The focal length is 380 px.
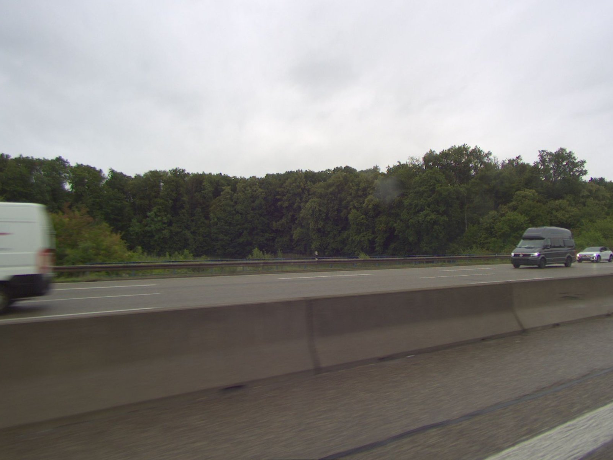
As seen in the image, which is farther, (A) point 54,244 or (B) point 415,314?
(A) point 54,244

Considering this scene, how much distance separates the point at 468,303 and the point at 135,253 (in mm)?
7916

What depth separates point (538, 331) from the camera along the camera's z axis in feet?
20.4

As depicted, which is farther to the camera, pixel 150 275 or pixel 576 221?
pixel 576 221

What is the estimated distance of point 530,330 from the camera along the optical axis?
20.5 feet

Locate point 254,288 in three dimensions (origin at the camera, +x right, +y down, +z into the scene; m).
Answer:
(-1.73, 1.87, 12.60)

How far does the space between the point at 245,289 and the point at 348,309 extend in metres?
7.94

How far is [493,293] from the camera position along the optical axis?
6231 mm

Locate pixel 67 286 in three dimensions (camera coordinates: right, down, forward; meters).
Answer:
(-5.64, 1.28, 8.87)

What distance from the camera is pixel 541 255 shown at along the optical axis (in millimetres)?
27422

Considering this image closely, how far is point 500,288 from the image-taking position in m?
6.38

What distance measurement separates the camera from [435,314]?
17.9 ft

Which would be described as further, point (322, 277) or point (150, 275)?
point (322, 277)

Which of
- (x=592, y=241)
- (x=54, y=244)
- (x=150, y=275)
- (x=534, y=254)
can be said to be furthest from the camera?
(x=592, y=241)

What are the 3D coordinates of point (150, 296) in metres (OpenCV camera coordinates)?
(-4.30, 1.77, 10.36)

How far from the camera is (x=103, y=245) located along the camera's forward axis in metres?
9.35

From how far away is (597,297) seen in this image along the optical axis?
8.03 m

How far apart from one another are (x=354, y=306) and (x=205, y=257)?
69.6 ft

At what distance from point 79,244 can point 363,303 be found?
753 centimetres

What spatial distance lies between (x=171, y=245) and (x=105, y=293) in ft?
6.30

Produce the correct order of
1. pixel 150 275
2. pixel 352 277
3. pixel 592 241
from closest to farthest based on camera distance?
pixel 150 275, pixel 352 277, pixel 592 241

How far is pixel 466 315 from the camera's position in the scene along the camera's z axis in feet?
18.9

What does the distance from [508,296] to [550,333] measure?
794 millimetres
